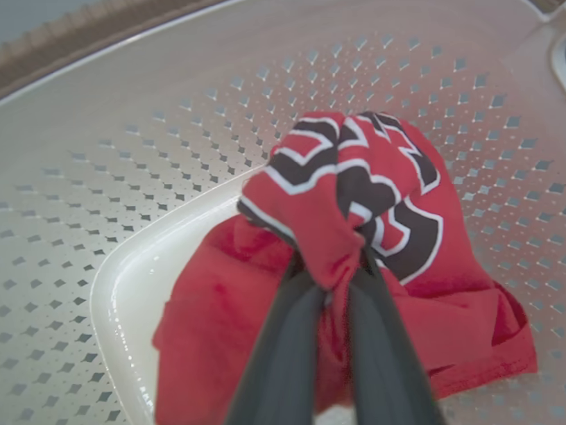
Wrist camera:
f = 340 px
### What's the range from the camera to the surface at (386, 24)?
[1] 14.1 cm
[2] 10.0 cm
[1] 14.1 cm

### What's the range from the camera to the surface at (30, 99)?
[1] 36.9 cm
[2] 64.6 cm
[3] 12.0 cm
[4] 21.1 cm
[3] 12.0 cm

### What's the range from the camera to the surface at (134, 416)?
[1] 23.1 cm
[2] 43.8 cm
[1] 23.1 cm

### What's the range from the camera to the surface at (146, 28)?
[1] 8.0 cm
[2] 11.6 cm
[2] 11.6 cm

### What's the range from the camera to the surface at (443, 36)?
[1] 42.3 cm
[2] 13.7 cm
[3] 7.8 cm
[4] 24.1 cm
[2] 13.7 cm

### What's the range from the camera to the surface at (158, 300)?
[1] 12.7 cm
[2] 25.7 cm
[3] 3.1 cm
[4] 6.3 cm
[2] 25.7 cm

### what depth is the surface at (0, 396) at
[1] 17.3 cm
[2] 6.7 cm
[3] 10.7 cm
[1] 17.3 cm

